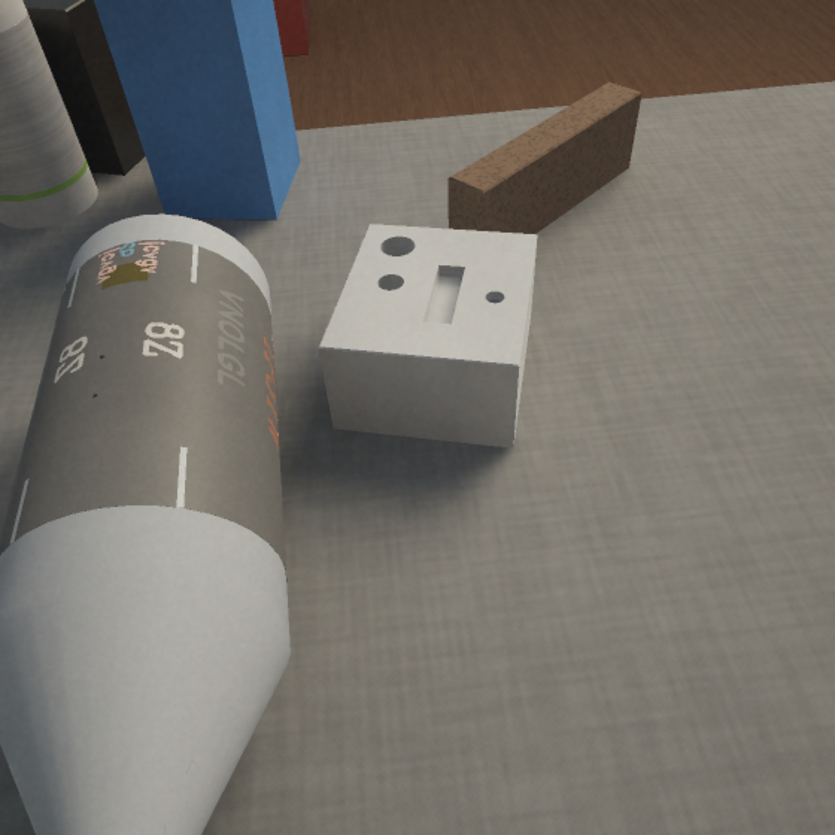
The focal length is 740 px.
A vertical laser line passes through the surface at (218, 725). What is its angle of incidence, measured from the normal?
about 68°
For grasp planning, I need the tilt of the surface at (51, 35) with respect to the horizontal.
about 90°
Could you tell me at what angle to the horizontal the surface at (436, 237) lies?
about 0°
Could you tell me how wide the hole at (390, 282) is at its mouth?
about 1 cm
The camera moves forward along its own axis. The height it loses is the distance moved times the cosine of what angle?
about 43°
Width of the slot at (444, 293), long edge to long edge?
about 1 cm
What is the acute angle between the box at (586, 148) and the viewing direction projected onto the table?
about 46°
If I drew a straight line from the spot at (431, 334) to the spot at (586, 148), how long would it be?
about 15 cm
